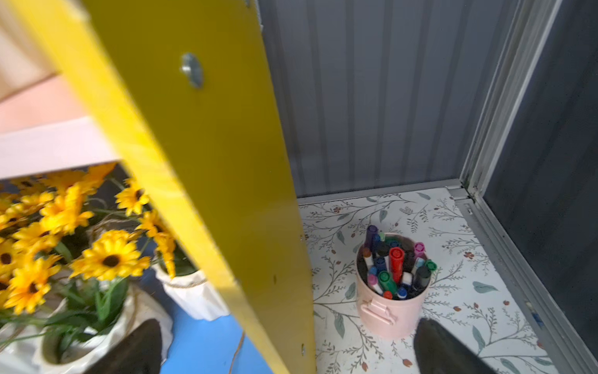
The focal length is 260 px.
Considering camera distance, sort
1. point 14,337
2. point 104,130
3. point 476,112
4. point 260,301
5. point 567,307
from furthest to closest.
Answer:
point 476,112 → point 567,307 → point 14,337 → point 260,301 → point 104,130

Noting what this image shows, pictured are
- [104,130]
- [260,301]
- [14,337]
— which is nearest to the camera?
[104,130]

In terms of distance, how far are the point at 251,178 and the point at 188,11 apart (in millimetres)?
80

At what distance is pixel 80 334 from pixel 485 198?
69.9 cm

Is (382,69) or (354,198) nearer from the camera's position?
(382,69)

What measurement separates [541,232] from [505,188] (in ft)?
0.32

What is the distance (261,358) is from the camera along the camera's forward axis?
0.26m

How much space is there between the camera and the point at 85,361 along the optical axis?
21.4 cm

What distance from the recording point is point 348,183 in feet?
2.00

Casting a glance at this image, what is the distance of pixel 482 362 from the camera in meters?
0.07

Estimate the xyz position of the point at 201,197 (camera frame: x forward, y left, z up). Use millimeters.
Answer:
(88, 33, -3)

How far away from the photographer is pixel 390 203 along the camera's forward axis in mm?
569

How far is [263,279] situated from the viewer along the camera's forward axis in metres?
0.15

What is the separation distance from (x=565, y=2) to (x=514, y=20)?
0.06m

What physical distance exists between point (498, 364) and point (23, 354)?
550 millimetres

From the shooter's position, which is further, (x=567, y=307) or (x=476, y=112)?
(x=476, y=112)

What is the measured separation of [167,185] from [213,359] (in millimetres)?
263

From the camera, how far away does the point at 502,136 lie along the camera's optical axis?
499 mm

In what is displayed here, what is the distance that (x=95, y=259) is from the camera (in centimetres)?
19.7

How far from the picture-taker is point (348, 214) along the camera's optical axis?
56.6 centimetres

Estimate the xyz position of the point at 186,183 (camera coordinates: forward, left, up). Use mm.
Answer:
(80, 35, 1)

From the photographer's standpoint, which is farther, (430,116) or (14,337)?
(430,116)

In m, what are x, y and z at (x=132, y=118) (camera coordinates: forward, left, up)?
(0.062, 0.041, 0.015)
